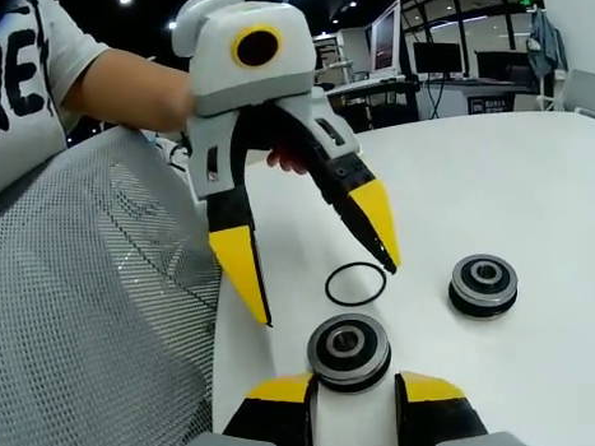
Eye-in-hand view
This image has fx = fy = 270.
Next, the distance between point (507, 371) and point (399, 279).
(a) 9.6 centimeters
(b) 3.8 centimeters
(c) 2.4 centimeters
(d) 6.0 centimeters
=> a
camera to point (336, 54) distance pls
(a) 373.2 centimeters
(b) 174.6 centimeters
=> a
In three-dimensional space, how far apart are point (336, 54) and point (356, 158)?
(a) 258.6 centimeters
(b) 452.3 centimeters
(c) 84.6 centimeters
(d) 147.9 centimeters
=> b
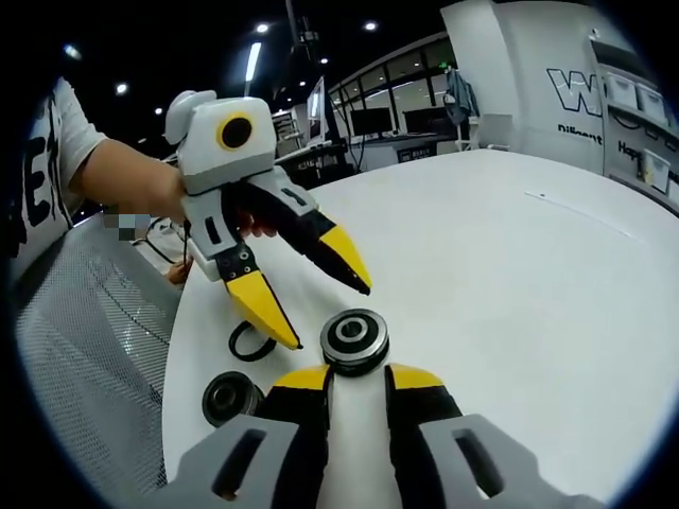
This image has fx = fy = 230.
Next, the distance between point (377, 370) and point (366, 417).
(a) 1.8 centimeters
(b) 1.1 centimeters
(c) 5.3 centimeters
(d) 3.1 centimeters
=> d
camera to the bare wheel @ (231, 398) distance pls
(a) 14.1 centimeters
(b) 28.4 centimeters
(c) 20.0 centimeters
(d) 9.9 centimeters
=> d
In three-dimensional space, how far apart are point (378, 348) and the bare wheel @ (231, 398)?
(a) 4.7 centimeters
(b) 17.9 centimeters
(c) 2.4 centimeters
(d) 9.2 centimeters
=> d
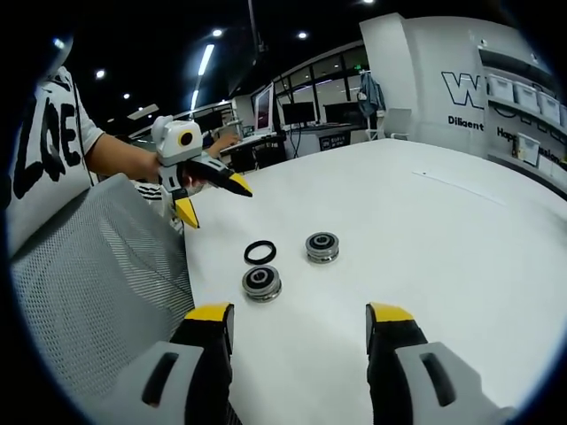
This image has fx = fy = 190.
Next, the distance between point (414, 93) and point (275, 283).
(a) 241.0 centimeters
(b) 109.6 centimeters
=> a
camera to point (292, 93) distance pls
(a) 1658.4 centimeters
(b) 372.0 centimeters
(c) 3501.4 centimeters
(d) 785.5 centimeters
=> b
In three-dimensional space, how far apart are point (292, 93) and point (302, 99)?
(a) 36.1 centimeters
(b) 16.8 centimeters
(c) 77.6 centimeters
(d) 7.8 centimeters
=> a
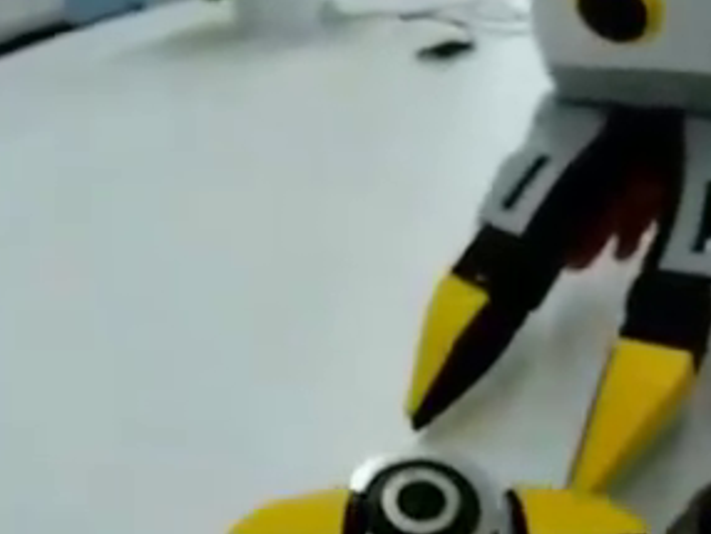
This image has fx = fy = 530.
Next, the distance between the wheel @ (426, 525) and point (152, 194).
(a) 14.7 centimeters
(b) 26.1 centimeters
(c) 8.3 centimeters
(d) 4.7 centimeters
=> b
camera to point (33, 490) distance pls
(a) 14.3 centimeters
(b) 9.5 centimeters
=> a
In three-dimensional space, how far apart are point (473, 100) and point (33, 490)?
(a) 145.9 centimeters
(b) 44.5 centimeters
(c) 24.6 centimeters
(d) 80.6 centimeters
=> b
